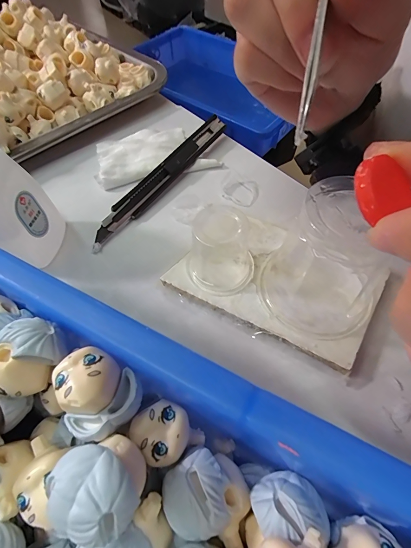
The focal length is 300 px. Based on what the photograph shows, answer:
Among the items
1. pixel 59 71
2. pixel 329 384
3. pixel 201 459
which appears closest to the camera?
pixel 201 459

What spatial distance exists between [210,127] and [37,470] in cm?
24.2

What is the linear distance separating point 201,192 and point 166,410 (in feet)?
0.527

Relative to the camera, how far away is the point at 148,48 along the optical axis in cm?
62.1

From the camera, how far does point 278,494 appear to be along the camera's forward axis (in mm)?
86

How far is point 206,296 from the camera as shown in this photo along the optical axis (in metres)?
0.162

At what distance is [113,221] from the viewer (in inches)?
7.76

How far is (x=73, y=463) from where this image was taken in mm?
77

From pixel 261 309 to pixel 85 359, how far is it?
0.306 feet

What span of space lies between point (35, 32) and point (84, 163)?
15.5 cm

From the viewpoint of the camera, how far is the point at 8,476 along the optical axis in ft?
0.310

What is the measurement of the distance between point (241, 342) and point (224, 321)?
0.015 metres

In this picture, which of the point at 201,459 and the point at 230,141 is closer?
the point at 201,459

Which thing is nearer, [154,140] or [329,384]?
[329,384]

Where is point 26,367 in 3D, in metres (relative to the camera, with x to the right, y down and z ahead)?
(-0.057, 0.030, 0.095)

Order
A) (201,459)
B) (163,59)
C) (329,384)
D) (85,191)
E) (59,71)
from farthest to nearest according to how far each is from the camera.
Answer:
1. (163,59)
2. (59,71)
3. (85,191)
4. (329,384)
5. (201,459)

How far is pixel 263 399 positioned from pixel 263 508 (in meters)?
0.031

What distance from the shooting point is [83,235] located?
7.93 inches

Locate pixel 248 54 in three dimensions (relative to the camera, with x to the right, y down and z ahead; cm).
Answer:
(1.8, -9.0, 12.0)

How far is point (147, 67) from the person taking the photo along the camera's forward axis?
0.285m

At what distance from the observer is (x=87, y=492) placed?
7.3cm

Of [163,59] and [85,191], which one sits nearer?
[85,191]

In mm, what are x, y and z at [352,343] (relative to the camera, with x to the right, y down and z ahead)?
(73, 34, 146)
